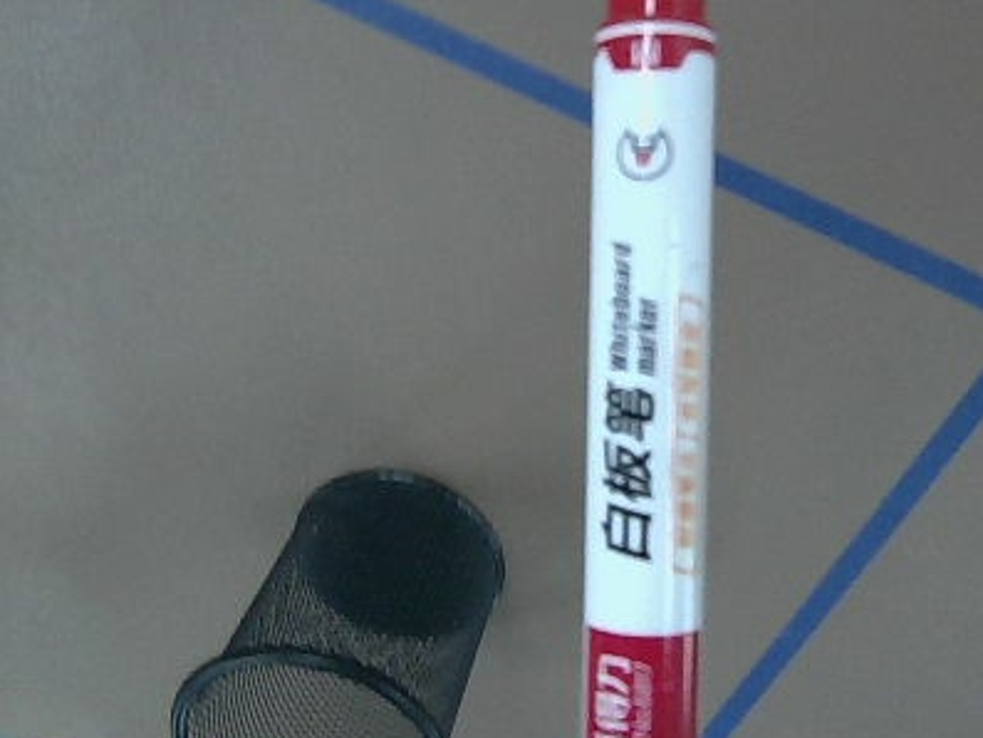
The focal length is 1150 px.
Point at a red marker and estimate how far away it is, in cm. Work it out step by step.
Position in the image: (654, 92)
Opposite edges: (588, 436), (704, 438)
Size in pixels = √((704 − 588)² + (438 − 436)²) = 116 px
True size ≈ 1.2 cm
Distance from the camera = focal length × true size / size in pixels = 1150 × 1.2 / 116 = 11.9 cm
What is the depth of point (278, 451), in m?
0.432
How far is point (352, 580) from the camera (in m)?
0.375
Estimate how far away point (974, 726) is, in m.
0.437
